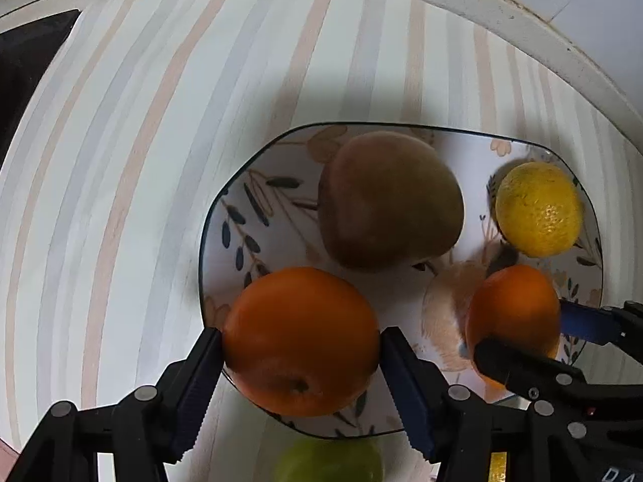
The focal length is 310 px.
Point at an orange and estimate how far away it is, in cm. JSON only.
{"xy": [298, 332], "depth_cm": 9.7}
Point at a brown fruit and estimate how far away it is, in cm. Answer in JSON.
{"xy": [388, 198], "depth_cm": 10.1}
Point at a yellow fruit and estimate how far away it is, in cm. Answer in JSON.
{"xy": [539, 210], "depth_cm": 12.5}
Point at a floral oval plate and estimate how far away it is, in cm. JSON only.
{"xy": [260, 228], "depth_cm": 15.1}
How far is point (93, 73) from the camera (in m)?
0.167
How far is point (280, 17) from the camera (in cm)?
18.0
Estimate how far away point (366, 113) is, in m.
0.176
